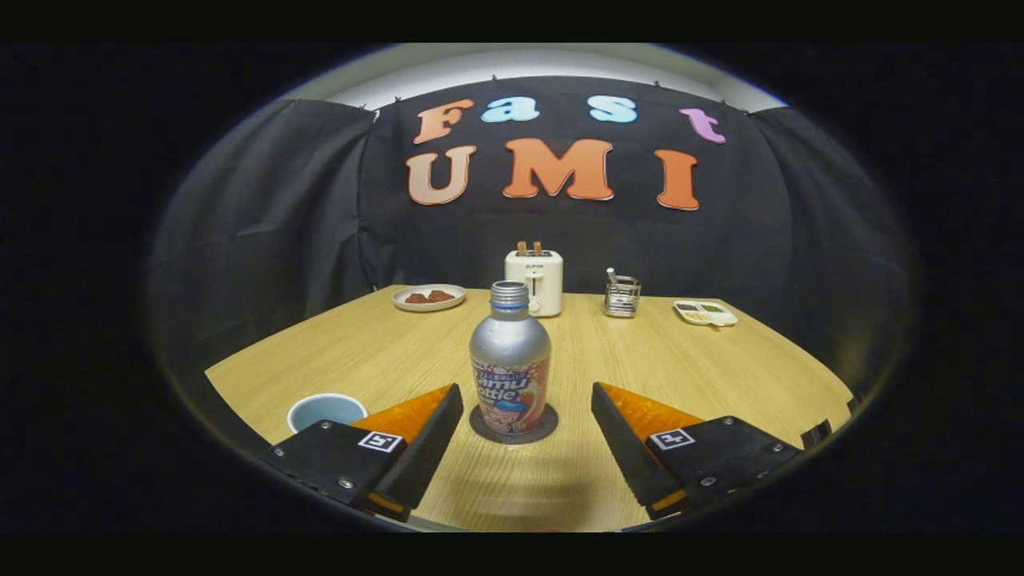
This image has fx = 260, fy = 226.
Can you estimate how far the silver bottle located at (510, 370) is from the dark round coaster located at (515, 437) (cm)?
I get 11.3 cm.

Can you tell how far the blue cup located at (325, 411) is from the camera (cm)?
It's 16.1 cm away.

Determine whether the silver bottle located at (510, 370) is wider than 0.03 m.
Yes

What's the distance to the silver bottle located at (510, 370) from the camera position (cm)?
It's roughly 19.3 cm from the lens.

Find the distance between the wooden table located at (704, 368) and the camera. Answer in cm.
33.7 cm or so.

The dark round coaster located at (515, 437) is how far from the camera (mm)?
Somewhere near 238 mm.

